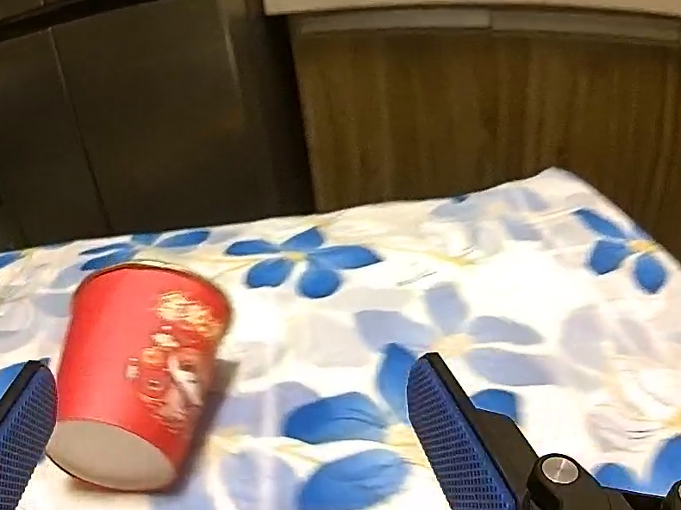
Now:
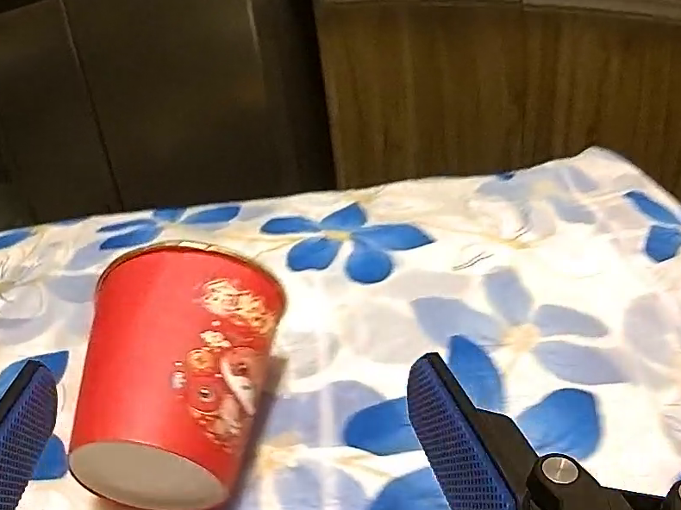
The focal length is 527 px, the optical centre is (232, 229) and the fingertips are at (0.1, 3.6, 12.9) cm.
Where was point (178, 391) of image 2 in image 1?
[133, 383]
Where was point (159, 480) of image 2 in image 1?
[122, 462]
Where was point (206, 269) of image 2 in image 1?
[163, 283]
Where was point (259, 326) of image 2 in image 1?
[204, 331]
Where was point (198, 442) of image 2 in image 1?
[150, 425]
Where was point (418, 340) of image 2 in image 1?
[355, 348]
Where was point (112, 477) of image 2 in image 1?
[82, 459]
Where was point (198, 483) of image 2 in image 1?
[153, 464]
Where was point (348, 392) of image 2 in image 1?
[290, 391]
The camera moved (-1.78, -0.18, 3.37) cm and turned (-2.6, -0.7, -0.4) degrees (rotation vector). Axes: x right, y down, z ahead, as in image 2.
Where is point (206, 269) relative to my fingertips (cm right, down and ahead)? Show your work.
Same point in image 1: (163, 283)
Lens distortion: small
Without the rotation = (163, 283) rotated by (2.6, 0.7, 0.4) degrees = (169, 258)
Shift in x = 169 - 206 = -37 px
Pixels from centre = 169 - 232 = -63 px
Depth = (focal length × move right - pixels from centre × move ahead) / shift = (527 × (-1.78) - (-63) × 3.37) / (-37) = (-938.06 - (-212.31)) / (-37) = -725.75 / (-37) = 19.6 cm
Right of the camera = (x - centre x) × depth / focal length = (206 - 232) × 19.6 / 527 = -1.0 cm
Down from the camera = (y - centre y) × depth / focal length = (269 - 229) × 19.6 / 527 = 1.5 cm
From the fingertips = (right, down, depth) - fingertips = (-1.0, 1.5, 19.6) - (0.1, 3.6, 12.9) = (-1.1, -2.1, 6.7) cm
Is that point where the fingertips would close? no
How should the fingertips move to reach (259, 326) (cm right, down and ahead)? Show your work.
Same point in image 1: (204, 331)
Lens distortion: small
Without the rotation = (204, 331) rotated by (2.6, 0.7, 0.4) degrees = (210, 306)
Shift in x = 210 - 259 = -49 px
Pixels from centre = 210 - 232 = -22 px
Depth = (focal length × move right - pixels from centre × move ahead) / shift = (527 × (-1.78) - (-22) × 3.37) / (-49) = (-938.06 - (-74.14)) / (-49) = -863.92 / (-49) = 17.6 cm
Right of the camera = (x - centre x) × depth / focal length = (259 - 232) × 17.6 / 527 = 0.9 cm
Down from the camera = (y - centre y) × depth / focal length = (326 - 229) × 17.6 / 527 = 3.2 cm
From the fingertips = (right, down, depth) - fingertips = (0.9, 3.2, 17.6) - (0.1, 3.6, 12.9) = (0.8, -0.4, 4.7) cm
Is that point where the fingertips would close? no
